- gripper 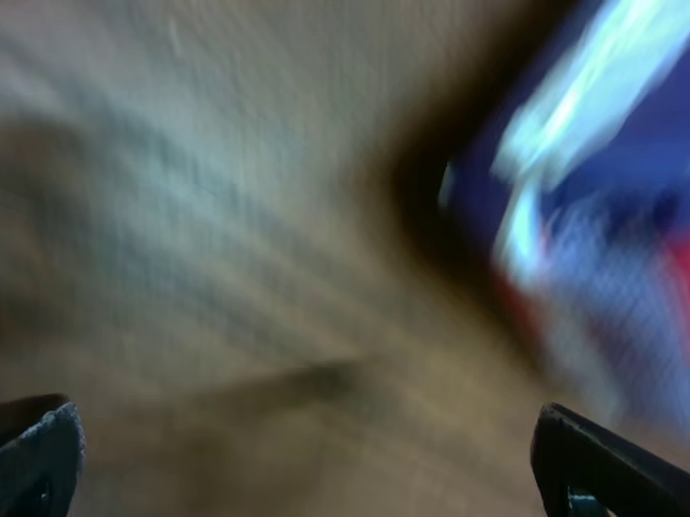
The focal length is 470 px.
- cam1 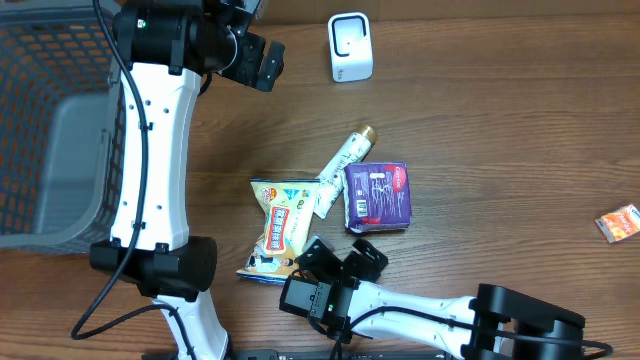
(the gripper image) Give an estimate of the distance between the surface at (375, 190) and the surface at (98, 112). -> 0.071 m
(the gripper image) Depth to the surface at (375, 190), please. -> 0.129 m
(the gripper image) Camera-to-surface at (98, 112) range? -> 0.089 m
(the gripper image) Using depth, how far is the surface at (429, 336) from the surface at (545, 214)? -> 0.049 m
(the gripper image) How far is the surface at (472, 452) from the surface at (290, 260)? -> 0.097 m
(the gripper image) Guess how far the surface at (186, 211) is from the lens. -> 0.101 m
